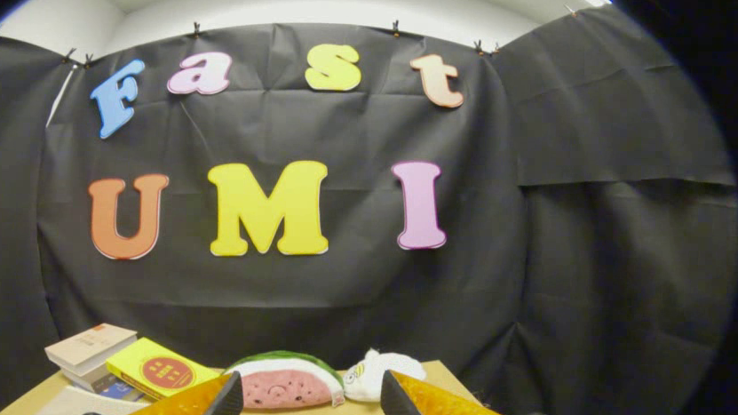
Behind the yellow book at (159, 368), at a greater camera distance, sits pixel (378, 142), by 46.5 centimetres.
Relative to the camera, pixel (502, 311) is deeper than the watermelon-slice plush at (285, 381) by 39.7 centimetres.
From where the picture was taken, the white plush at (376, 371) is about 49.4 centimetres away.
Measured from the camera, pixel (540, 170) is 83.5 centimetres away.
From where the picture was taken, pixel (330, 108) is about 86.1 centimetres away.
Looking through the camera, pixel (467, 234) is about 88.2 centimetres away.
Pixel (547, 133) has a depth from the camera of 80.1 centimetres.
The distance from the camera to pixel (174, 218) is 70.9 centimetres.
